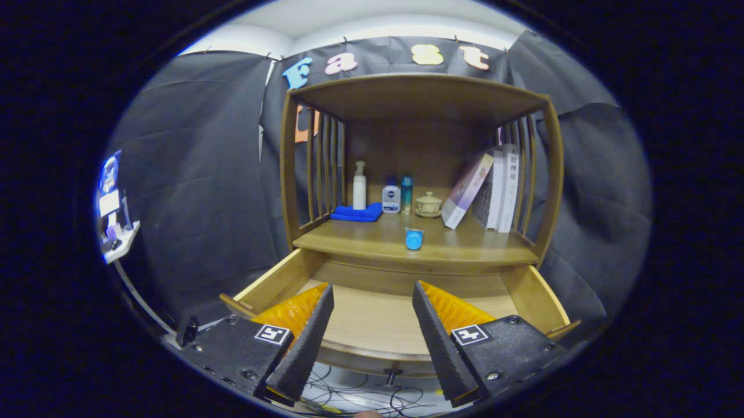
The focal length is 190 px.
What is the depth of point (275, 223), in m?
1.115
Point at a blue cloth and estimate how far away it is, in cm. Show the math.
Pixel: (344, 213)
Opposite edges: (330, 216), (382, 211)
Size in pixels = sqrt((382 - 330)**2 + (216 - 211)**2) = 52 px
Real size ~ 16.3 cm
Distance = focal length * real size / size in pixels = 190 * 16.3 / 52 = 59.6 cm
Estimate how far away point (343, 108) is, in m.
0.456
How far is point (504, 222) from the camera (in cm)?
42.1
